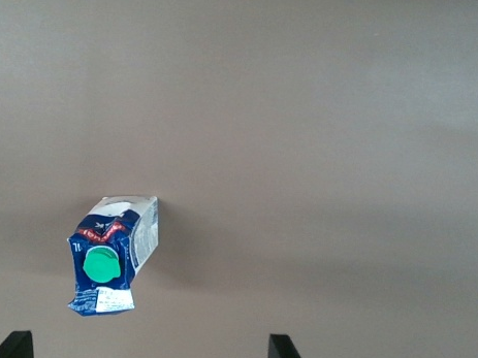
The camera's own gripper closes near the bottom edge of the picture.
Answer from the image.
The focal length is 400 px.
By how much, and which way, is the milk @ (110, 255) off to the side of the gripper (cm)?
From here, 5.0 centimeters to the left.

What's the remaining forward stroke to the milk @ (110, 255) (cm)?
The milk @ (110, 255): 19.4 centimeters.

